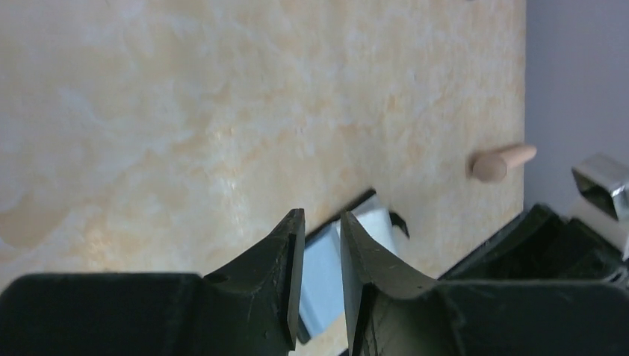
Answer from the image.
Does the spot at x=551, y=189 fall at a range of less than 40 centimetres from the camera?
nope
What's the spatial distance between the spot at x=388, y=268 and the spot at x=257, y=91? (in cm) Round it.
Estimated: 23 centimetres.
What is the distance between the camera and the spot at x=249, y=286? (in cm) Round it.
Around 7 centimetres.
